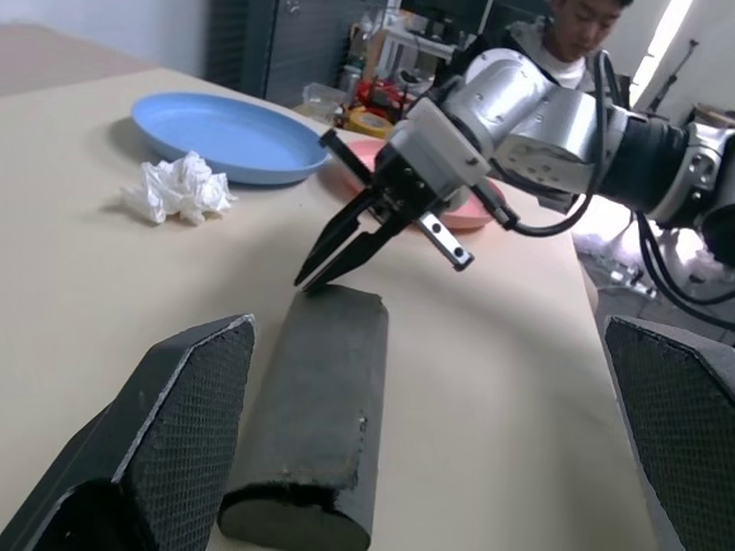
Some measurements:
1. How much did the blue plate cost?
Can't tell from the photo
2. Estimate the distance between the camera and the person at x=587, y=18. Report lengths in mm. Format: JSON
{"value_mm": 1010}
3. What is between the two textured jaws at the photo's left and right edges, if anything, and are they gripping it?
A long dark grey block; not gripped
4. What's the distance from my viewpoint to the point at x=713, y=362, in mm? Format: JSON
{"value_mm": 72}
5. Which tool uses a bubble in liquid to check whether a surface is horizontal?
A spirit level
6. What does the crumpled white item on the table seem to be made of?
Tissue paper
